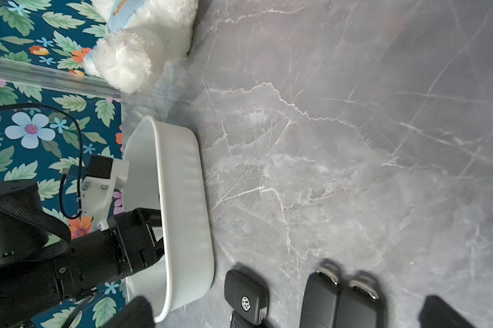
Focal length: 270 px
Hey, quick one: is the black car key located at column 360, row 323 or the black three-button fob located at column 245, row 294 farther from the gripper's fingertips? -> The black three-button fob
If the black badged fob located at column 321, row 291 moves right, does it get farther from the gripper? -> Yes
